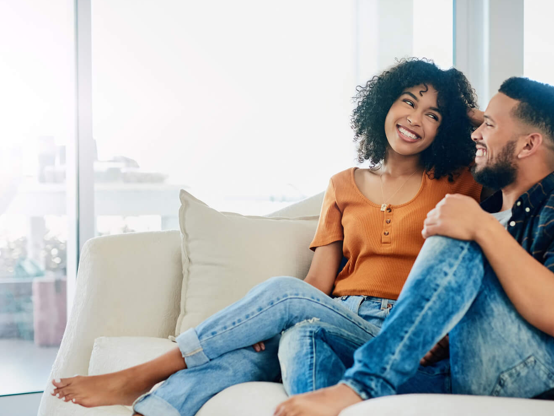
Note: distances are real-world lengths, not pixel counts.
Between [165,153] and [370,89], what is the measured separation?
1.09 m

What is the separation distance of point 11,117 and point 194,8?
85 centimetres

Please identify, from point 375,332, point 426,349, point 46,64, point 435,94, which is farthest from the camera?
point 46,64

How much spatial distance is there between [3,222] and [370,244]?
166 centimetres

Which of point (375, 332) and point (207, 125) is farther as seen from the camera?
point (207, 125)

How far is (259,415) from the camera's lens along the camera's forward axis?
52.8 inches

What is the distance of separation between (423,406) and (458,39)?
8.85ft

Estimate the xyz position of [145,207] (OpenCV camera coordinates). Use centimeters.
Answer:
(-52, 0, 309)

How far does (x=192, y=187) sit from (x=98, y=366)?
1403mm

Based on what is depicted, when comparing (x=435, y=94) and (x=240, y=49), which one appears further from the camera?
(x=240, y=49)

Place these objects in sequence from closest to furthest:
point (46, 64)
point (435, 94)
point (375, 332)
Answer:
1. point (375, 332)
2. point (435, 94)
3. point (46, 64)

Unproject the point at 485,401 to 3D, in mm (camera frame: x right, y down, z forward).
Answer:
(302, 280, 1137)

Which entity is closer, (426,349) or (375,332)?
(426,349)

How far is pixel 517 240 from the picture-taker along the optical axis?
150 cm

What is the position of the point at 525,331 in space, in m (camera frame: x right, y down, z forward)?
(0.40, 0.20, 1.27)

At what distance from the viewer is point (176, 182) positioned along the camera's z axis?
3.13m

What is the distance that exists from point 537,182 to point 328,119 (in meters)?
1.90

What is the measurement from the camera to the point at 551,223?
138 cm

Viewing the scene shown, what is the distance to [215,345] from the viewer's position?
1516 millimetres

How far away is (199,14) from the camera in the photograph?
3182 mm

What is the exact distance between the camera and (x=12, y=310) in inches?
117

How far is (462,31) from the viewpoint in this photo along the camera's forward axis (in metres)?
3.55

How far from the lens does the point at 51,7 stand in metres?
3.02
